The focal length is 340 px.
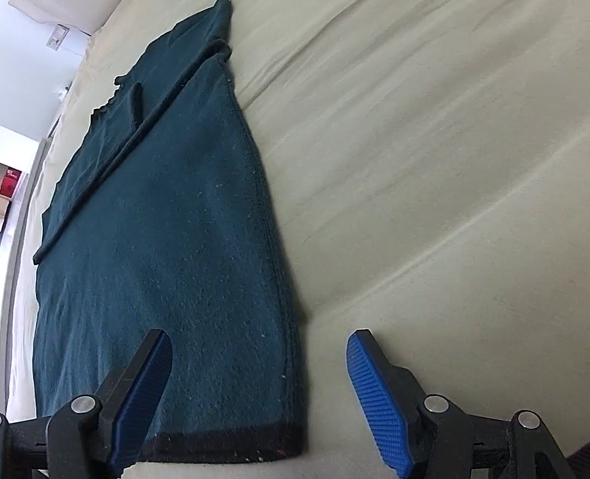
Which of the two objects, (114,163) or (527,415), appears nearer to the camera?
(527,415)

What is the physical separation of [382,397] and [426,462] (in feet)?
0.082

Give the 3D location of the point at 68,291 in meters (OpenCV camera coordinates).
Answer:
(-0.312, 0.070, 0.390)

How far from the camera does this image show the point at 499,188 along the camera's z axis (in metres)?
0.128

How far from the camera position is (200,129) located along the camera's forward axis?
280 mm

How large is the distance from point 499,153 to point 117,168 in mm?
427

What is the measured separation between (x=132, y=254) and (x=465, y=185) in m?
0.283

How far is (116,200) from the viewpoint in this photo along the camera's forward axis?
366 millimetres

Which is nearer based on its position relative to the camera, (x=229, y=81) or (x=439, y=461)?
(x=439, y=461)

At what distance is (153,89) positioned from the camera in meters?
0.408

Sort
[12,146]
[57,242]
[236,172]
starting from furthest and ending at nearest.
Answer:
[12,146]
[57,242]
[236,172]

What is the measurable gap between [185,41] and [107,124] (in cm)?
19.3

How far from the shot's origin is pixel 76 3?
3.834 ft

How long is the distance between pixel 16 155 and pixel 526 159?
8.459 feet

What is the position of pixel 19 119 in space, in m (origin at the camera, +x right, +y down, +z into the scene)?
(-1.731, -0.810, 1.536)

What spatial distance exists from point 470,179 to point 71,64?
2334 millimetres

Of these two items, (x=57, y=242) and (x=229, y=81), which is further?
(x=57, y=242)

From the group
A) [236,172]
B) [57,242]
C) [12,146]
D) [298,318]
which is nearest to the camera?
[298,318]

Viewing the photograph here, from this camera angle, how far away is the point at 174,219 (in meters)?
0.268

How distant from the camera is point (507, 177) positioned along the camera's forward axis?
0.126 m

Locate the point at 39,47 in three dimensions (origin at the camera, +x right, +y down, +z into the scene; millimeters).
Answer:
(-1537, -1244, 1398)

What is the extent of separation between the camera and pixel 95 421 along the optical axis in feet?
0.197

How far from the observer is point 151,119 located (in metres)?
0.364
